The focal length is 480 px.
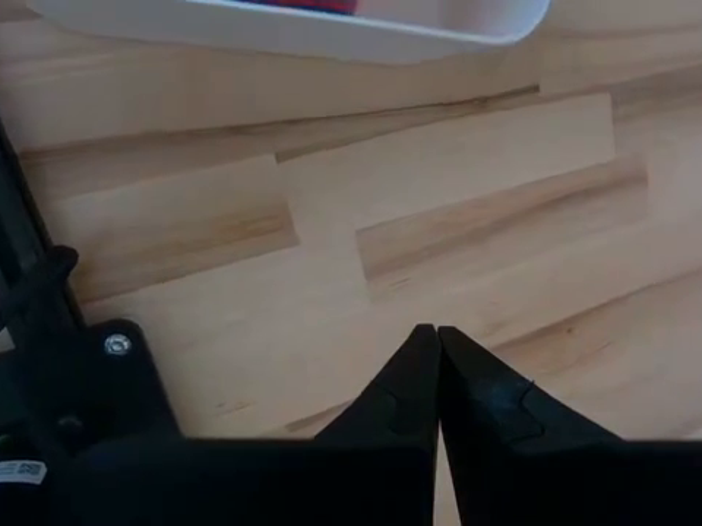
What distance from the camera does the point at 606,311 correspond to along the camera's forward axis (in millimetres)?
305

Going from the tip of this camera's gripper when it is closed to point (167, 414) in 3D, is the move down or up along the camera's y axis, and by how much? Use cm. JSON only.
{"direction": "down", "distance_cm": 4.8}

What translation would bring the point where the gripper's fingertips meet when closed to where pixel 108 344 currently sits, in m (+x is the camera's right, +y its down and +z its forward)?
(-0.121, 0.014, 0.099)

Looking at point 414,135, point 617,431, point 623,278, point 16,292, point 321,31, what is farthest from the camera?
point 617,431

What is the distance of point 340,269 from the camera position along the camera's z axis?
253 mm

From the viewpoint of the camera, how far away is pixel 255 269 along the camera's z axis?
0.793 feet

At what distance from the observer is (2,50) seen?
0.658 feet

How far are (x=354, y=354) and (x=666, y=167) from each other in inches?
9.42

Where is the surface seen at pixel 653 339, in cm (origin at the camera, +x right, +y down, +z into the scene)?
(22.0, 5.6, 32.2)

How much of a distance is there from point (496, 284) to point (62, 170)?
0.226 meters

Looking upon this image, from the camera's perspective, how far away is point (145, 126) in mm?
218

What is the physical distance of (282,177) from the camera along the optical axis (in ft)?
0.776

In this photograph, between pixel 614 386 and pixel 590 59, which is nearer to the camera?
pixel 590 59

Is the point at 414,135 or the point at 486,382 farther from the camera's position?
the point at 414,135

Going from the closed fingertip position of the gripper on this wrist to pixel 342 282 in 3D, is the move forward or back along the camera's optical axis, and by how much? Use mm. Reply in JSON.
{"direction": "forward", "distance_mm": 147}

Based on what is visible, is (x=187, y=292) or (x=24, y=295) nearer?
(x=24, y=295)

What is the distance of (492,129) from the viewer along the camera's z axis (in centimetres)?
25.9

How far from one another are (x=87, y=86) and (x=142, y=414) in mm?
141

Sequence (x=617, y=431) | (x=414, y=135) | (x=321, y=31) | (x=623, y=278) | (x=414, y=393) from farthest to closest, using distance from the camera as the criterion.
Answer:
(x=617, y=431) → (x=623, y=278) → (x=414, y=135) → (x=321, y=31) → (x=414, y=393)

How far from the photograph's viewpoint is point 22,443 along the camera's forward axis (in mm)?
199

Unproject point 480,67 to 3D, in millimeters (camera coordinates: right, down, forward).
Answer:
(70, -105, 250)

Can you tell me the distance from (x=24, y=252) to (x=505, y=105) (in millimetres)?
238

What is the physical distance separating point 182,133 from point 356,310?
121mm

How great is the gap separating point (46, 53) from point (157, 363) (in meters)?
0.141

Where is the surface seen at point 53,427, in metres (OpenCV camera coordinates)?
(-0.119, 0.066, 0.201)

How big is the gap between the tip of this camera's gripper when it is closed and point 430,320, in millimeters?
167

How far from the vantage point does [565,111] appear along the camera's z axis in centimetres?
26.8
